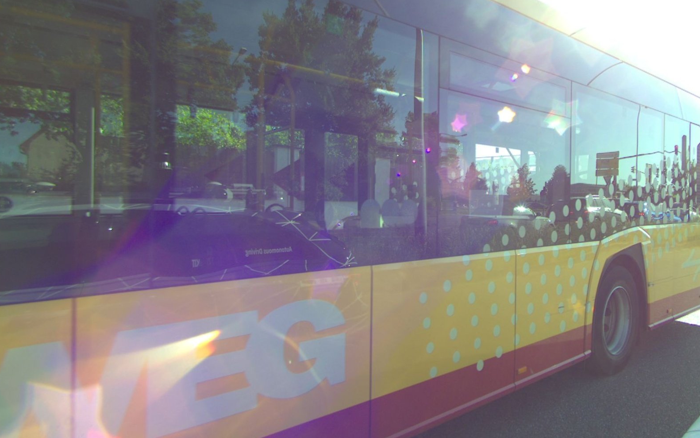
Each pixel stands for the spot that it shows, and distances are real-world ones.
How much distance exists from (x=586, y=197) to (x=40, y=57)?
4.16 meters

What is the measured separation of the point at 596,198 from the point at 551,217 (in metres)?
0.95

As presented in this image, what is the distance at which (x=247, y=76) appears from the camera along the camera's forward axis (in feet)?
12.5

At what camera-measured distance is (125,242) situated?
148 inches

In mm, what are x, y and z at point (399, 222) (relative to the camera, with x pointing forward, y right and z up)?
(4913, 556, -28)

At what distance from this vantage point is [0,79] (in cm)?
321

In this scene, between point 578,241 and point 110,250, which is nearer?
point 578,241

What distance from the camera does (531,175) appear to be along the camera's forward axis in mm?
4435

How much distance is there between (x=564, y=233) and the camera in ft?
10.8

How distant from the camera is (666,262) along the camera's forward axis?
439 cm

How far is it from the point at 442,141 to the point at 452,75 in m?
0.34

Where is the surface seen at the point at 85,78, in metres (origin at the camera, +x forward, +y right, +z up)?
(3.46, -2.07, 1.07)

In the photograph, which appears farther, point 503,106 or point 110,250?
point 503,106

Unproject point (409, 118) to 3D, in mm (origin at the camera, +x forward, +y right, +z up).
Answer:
(5140, 714, 1144)

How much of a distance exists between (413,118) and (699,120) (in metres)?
3.30

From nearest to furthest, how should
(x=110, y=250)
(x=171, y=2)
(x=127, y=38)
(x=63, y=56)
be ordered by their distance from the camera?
1. (x=171, y=2)
2. (x=127, y=38)
3. (x=63, y=56)
4. (x=110, y=250)

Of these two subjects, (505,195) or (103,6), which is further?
(505,195)

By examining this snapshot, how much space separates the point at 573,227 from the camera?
3157 millimetres

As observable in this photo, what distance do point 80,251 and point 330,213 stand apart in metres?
2.39

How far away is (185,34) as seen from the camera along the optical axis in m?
1.55

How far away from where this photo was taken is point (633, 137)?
17.4ft

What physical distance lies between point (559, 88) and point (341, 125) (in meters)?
2.11

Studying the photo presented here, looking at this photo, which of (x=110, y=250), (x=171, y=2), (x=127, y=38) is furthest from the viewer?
(x=110, y=250)
